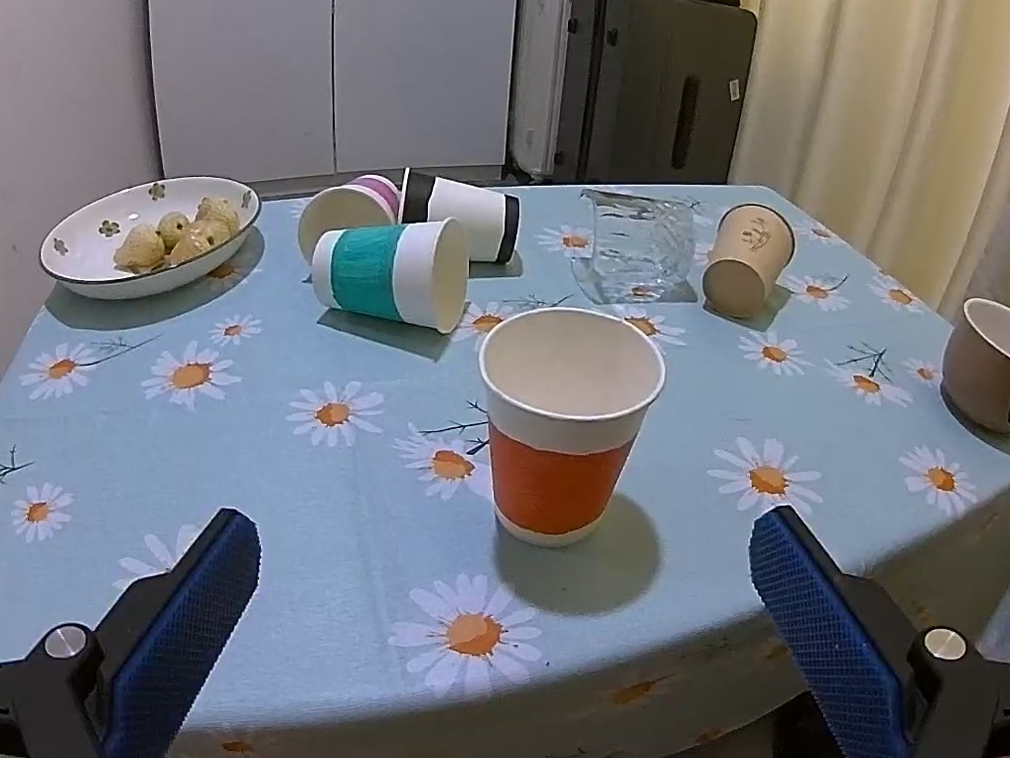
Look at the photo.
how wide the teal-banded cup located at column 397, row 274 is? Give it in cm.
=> 5.9cm
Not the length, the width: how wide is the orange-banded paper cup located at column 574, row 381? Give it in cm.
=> 6.0cm
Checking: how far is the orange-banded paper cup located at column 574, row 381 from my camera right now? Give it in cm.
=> 27.4cm
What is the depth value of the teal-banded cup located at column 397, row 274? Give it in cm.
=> 37.1cm
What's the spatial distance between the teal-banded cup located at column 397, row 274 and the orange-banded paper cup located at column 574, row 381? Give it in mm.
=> 150mm
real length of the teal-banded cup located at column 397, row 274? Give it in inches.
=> 4.1in
